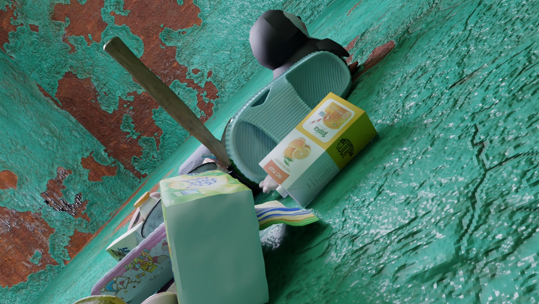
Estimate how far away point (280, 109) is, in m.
0.610
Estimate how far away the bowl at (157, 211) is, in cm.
67.7
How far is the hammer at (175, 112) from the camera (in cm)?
64.9
